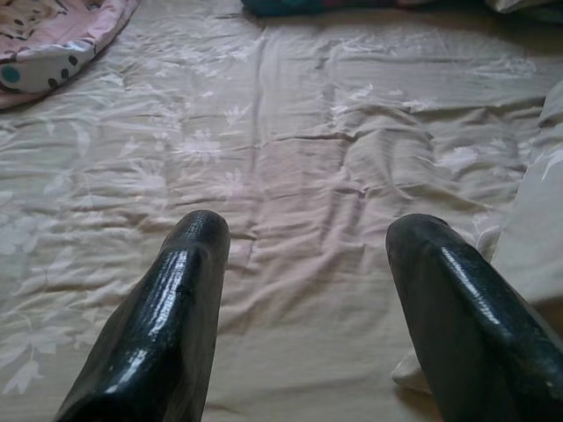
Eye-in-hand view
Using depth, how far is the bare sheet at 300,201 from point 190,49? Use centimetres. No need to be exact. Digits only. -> 53
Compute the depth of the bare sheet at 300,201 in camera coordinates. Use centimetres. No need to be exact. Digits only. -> 48
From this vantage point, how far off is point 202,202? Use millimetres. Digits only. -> 487
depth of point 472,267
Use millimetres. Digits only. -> 68
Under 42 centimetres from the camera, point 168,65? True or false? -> False
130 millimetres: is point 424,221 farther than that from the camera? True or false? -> False
